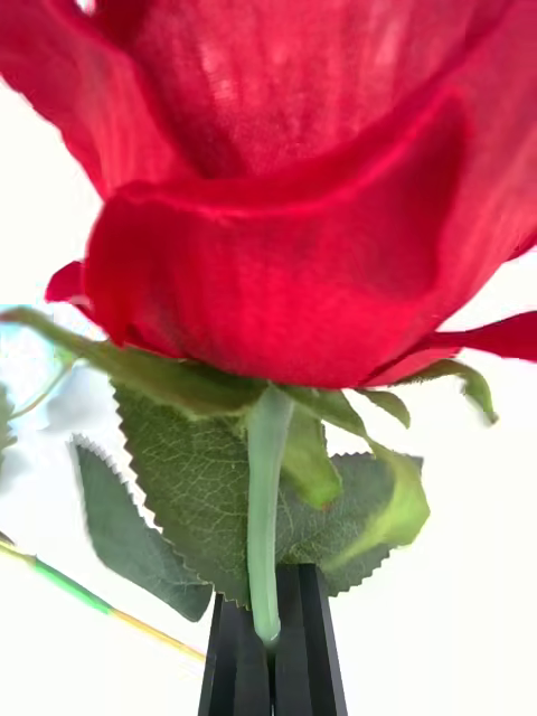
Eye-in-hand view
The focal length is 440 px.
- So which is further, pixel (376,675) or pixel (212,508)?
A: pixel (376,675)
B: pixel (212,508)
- A
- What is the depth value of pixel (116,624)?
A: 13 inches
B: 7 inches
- B
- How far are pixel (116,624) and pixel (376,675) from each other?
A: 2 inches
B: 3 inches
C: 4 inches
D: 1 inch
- C
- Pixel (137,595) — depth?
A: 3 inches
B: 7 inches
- B
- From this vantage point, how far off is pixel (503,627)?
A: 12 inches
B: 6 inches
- B
